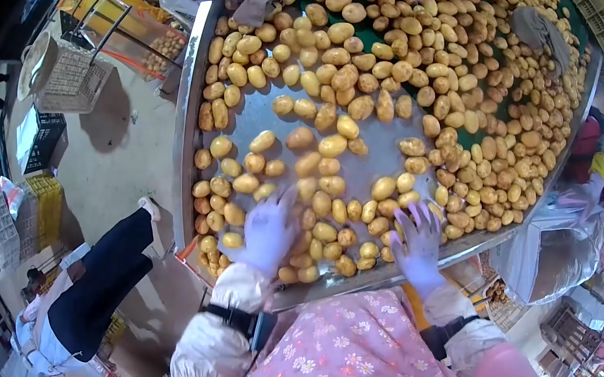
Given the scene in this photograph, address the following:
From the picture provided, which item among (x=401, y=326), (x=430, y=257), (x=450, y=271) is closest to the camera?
(x=401, y=326)

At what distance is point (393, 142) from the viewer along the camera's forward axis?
0.49m

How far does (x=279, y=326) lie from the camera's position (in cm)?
42.1

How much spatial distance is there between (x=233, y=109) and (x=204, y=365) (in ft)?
1.50

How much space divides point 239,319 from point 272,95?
41.3 cm

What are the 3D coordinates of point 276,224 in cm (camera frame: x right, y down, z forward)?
(-4.5, 6.1, 41.5)

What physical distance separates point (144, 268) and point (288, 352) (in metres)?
1.34

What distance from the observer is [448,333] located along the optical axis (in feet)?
1.02

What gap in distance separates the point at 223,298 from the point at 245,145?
30.1 cm

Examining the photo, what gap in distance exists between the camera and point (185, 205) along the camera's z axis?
17.91 inches

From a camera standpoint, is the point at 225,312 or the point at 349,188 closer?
the point at 225,312

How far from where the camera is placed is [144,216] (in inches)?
44.87

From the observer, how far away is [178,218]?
442 millimetres

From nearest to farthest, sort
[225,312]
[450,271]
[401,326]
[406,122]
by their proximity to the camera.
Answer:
[401,326], [225,312], [406,122], [450,271]

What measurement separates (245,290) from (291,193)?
7.94 inches

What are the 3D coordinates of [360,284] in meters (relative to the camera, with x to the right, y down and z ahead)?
(0.132, 0.217, 0.511)

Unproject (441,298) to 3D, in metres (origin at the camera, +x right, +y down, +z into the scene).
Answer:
(0.253, 0.195, 0.358)

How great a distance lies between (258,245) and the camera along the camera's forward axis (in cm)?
39.8

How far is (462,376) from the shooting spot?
24.2 centimetres

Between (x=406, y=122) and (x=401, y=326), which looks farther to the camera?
(x=406, y=122)

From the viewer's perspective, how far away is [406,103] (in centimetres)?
44.0

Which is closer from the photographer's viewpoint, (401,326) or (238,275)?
(401,326)

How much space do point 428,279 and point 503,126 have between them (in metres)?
0.43
